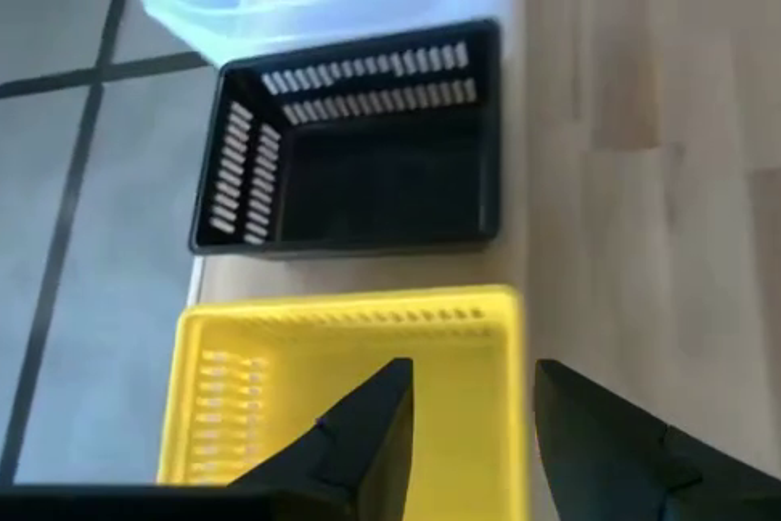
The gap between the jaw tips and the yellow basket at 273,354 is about 22.2 centimetres.
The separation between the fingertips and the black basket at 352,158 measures 27.6 centimetres.
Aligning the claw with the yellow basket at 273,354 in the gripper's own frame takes 10.6 centimetres left and 8.2 centimetres down.
